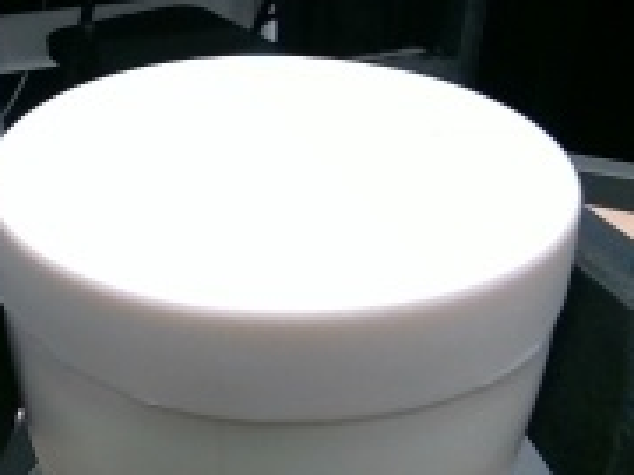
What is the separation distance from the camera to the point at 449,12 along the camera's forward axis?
8.775ft

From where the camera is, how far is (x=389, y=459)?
0.064m

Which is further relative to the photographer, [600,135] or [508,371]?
[600,135]

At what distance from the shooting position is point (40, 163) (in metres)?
0.073

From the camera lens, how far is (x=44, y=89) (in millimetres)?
1958

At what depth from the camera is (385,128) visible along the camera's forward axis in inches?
3.27

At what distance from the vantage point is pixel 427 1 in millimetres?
2685

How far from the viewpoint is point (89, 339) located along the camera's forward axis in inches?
2.32

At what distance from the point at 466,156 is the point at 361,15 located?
267.2cm

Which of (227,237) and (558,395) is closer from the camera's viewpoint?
(227,237)

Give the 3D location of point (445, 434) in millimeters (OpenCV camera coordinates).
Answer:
(10, 16, 66)

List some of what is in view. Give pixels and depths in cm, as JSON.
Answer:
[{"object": "white-lidded jar", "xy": [283, 318], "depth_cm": 5.5}]

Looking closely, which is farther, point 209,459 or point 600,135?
point 600,135

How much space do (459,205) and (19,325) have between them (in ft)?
0.133

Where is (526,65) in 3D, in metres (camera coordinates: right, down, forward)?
(0.369, -0.312, 1.441)

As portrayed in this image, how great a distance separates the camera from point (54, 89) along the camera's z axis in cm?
195.4

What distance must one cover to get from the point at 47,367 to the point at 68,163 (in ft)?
0.066
